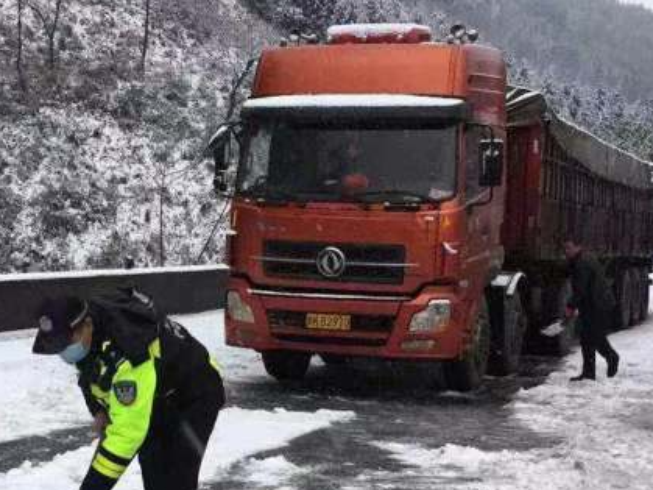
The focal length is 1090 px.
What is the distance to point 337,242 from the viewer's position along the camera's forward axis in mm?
10345

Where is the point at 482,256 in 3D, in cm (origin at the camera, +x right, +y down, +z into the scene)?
(159, 13, 1131)

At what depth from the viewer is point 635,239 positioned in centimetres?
2046

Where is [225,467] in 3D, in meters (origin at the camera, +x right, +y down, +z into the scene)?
(-0.73, 1.59, 7.66)

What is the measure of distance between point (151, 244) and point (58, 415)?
1219 inches

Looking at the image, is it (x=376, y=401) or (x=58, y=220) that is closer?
(x=376, y=401)

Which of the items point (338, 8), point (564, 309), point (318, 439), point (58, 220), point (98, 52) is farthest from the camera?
point (338, 8)

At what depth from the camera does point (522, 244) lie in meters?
12.9

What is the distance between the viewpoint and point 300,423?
9536 millimetres

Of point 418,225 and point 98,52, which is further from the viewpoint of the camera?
point 98,52

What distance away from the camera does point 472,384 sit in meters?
11.4

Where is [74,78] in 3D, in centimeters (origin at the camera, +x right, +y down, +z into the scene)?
(-1068, -700, 4558)

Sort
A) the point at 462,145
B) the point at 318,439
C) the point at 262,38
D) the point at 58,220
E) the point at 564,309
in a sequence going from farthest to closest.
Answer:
the point at 262,38 → the point at 58,220 → the point at 564,309 → the point at 462,145 → the point at 318,439

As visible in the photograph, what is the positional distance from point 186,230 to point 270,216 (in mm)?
31457

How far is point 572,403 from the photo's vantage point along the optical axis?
11.2 m

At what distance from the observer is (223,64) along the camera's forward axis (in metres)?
51.0

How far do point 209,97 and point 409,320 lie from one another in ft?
128

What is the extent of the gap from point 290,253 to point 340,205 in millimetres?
672

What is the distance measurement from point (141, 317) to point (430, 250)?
20.0 feet

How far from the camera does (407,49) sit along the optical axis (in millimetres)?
10857

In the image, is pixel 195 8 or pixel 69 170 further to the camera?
pixel 195 8

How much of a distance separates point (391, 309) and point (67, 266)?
29.5 m

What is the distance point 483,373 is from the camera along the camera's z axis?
40.0 feet
